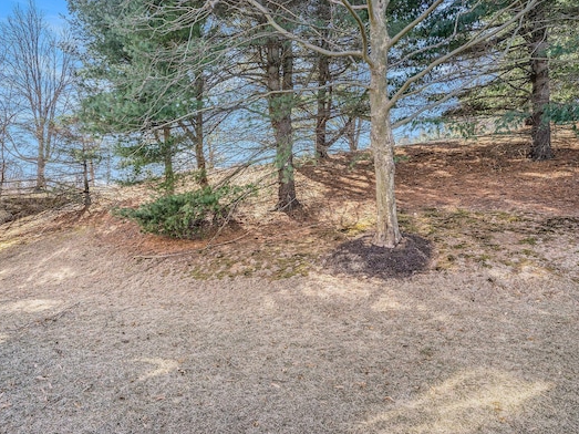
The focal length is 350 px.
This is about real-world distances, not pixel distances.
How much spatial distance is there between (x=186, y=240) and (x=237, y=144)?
2.05 m

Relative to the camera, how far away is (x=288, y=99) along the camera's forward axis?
18.5ft

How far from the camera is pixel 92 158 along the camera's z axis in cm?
726

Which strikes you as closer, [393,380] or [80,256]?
[393,380]

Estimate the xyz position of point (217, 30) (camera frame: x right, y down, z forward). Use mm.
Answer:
(-1191, -3063, 5625)

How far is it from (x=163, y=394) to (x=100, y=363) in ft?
2.66

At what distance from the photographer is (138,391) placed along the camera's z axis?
2350 millimetres

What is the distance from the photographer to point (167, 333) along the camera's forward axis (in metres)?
3.41

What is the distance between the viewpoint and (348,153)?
10.7 m

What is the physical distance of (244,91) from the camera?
616 centimetres

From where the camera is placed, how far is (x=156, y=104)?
15.3 ft

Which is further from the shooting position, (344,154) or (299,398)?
(344,154)

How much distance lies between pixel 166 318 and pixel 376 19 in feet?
14.6

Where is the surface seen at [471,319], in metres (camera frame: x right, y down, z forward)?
(1.69, 0.96, 3.42)

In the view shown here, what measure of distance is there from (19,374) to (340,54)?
184 inches

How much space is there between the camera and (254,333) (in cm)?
336

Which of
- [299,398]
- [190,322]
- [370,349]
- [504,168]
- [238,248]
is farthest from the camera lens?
[504,168]

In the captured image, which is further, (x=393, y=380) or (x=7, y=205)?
(x=7, y=205)

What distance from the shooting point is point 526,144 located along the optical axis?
933 centimetres

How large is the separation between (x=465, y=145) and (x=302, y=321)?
359 inches

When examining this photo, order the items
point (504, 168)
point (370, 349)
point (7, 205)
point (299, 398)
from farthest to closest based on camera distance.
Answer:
point (7, 205)
point (504, 168)
point (370, 349)
point (299, 398)

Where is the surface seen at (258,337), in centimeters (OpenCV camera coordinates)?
(-30, 112, 328)

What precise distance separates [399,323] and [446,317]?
1.56 ft
